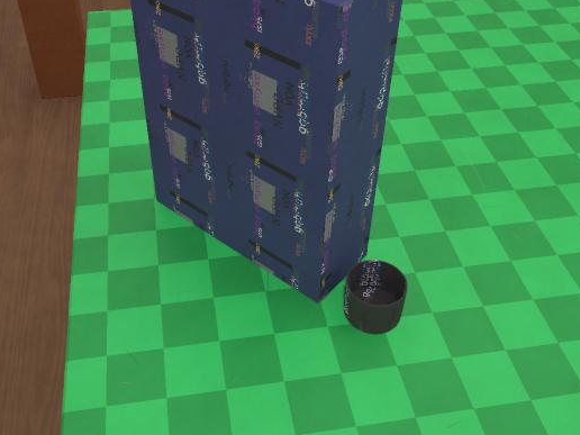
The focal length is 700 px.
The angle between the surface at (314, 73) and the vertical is 0°.
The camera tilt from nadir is 46°.
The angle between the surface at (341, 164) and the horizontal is 90°.
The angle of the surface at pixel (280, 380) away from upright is 90°.
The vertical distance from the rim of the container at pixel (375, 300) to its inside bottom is 0.03 m.
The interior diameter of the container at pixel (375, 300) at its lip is 0.04 m.
